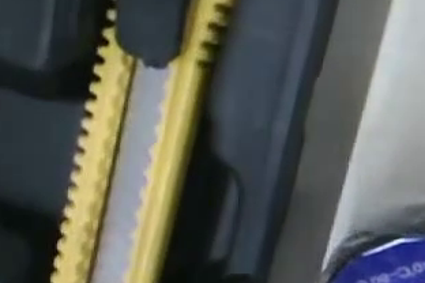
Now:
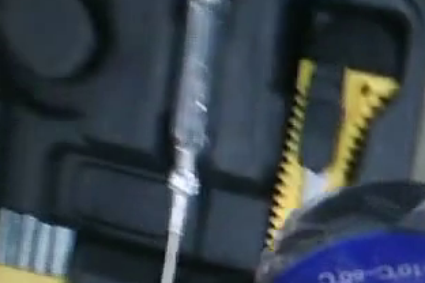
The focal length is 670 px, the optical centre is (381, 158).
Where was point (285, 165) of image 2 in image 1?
[104, 51]
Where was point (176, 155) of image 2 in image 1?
out of view
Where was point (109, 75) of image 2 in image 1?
out of view
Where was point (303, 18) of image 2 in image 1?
out of view
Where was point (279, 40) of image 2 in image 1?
out of view
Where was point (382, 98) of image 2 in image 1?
out of view
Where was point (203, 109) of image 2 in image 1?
out of view
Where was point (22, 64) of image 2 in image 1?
out of view
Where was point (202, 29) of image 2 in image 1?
out of view
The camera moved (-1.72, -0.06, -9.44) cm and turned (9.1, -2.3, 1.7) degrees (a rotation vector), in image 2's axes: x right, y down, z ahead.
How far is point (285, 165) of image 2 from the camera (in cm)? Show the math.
Same point in image 1: (104, 51)
Lens distortion: small
Corrected for the turn = (104, 51) rotated by (-9.1, 2.3, -1.7) degrees = (137, 167)
Shift in x = 137 - 285 = -148 px
Pixels from centre = 137 - 381 = -244 px
Depth = (focal length · move right - pixels from centre · move ahead) / shift = (670 · (-1.72) - (-244) · (-9.44)) / (-148) = (-1152.4 - 2303.36) / (-148) = -3455.76 / (-148) = 23.3 cm
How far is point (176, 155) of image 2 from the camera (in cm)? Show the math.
Same point in image 1: out of view, so can't triangulate
Depth ≈ 23.9 cm
